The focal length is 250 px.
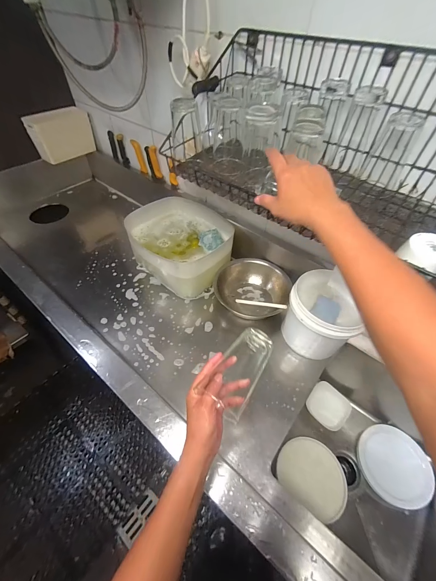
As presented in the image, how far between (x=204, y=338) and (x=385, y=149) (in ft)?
2.30

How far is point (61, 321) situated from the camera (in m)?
0.83

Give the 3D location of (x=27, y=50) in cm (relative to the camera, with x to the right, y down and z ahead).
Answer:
(-104.6, -131.7, 136.4)

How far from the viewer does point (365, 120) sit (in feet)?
1.84

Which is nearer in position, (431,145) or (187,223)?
(431,145)

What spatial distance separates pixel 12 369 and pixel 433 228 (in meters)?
2.17

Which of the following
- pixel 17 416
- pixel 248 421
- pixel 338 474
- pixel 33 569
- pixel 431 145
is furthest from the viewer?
pixel 17 416

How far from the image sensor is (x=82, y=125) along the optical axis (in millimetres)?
1266

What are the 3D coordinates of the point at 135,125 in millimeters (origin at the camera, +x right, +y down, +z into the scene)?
(-359, -716, 1081)

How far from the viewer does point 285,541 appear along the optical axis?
20.21 inches

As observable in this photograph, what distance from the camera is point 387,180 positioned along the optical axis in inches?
23.67

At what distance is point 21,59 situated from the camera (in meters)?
1.34

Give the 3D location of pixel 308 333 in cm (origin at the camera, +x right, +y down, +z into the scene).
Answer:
(27.9, 13.4, 77.0)

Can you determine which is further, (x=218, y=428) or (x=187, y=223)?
(x=187, y=223)

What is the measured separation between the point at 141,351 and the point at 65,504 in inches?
43.46

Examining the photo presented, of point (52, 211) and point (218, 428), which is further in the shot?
point (52, 211)

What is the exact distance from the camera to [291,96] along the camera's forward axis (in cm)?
62.4

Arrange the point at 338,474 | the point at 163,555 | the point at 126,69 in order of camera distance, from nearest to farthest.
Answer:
1. the point at 163,555
2. the point at 338,474
3. the point at 126,69

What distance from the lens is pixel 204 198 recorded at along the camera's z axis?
1067mm

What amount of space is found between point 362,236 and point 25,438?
1.95 metres

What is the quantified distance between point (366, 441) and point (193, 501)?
0.80 meters

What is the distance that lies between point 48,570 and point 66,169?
1932 mm

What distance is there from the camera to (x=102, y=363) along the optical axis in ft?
2.45
